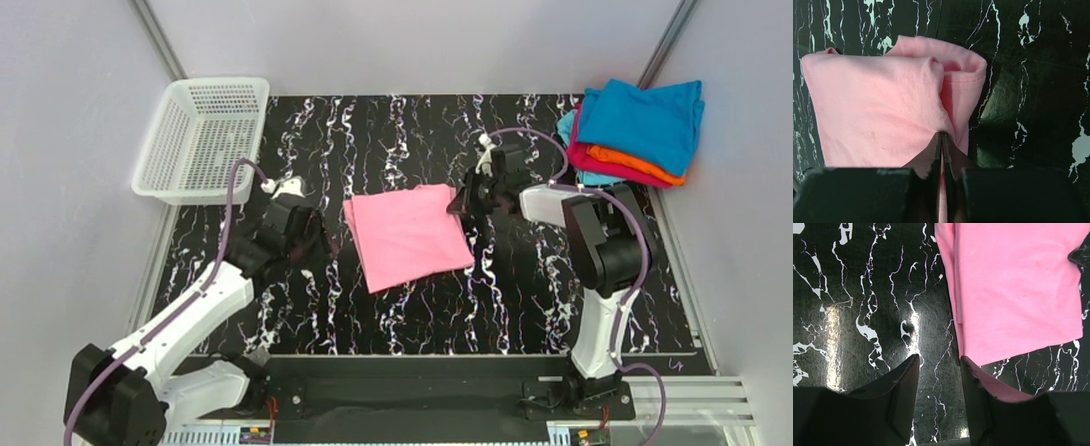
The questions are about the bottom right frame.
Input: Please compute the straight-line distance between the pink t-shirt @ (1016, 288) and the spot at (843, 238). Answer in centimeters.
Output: around 23.1 centimeters
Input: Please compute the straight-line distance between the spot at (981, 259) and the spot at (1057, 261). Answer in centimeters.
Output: around 13.6 centimeters
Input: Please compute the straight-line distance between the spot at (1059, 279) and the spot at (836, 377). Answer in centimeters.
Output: around 35.5 centimeters
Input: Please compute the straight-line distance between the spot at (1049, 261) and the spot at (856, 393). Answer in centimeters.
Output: around 31.3 centimeters
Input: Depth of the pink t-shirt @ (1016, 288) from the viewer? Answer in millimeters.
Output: around 263 millimeters
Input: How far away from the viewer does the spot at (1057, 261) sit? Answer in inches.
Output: around 10.9 inches
